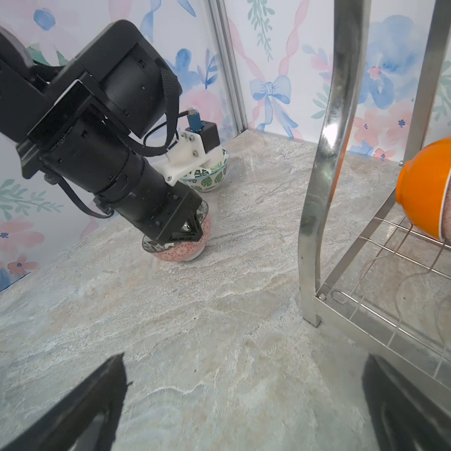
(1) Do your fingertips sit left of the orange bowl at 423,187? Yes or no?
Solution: yes
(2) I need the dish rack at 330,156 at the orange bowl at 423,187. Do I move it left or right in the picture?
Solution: right
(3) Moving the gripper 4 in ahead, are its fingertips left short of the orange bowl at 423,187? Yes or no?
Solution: yes
